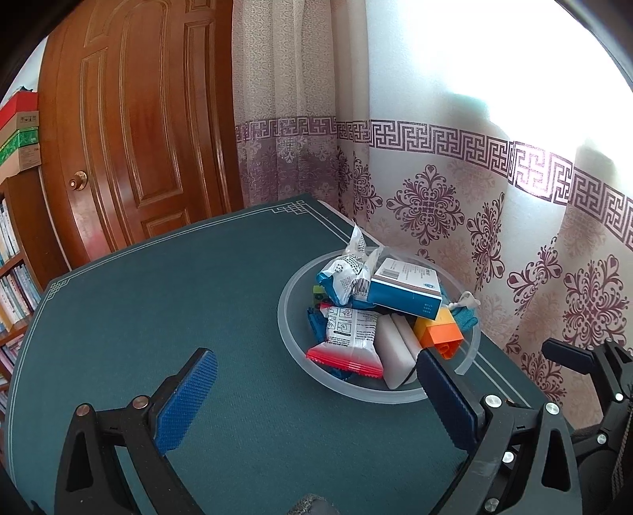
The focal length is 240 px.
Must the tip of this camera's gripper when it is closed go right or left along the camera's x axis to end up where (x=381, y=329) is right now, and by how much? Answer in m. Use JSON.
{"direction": "right", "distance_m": 0.058}

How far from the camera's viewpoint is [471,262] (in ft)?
1.080

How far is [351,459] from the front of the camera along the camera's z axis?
6.23 inches

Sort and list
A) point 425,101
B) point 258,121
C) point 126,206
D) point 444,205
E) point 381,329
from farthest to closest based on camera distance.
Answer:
point 126,206
point 258,121
point 444,205
point 425,101
point 381,329

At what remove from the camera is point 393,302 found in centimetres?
19.4

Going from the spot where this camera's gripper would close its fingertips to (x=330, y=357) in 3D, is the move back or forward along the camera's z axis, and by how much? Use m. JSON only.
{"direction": "forward", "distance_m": 0.069}

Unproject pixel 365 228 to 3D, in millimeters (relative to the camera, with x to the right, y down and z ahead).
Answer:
(92, -97, 460)

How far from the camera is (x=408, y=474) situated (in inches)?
5.56

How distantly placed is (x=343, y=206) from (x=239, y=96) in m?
0.416

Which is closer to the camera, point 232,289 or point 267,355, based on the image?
point 267,355

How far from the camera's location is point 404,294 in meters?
0.189

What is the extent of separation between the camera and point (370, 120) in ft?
1.081

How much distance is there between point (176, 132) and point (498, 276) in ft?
3.119

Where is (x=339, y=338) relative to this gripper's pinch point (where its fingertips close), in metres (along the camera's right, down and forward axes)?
(0.018, 0.016, 0.070)

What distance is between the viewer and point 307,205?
56.0 cm

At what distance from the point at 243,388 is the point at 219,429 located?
0.163 ft

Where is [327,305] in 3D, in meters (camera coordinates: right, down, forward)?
(0.010, 0.027, 0.241)

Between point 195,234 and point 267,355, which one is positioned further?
point 195,234

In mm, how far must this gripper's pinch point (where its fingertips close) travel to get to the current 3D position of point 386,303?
88

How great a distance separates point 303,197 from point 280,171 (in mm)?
92

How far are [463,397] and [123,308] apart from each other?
42.8 cm

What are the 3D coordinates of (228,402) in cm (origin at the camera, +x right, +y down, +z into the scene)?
(-8.6, 11.9, 20.1)

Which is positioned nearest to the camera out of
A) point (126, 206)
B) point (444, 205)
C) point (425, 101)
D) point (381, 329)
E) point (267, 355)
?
point (381, 329)

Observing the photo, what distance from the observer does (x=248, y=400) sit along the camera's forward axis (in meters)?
0.204

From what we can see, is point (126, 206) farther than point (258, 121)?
Yes

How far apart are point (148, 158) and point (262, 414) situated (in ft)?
2.889

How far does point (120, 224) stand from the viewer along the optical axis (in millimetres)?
671
